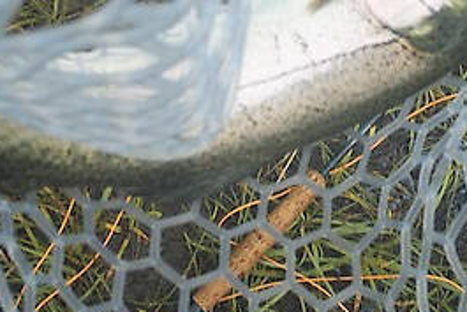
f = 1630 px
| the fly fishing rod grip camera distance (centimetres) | 140.5 |
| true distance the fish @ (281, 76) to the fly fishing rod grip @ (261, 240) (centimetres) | 30.8 |
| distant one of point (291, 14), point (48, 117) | point (291, 14) |
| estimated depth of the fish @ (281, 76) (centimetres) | 113.9 |
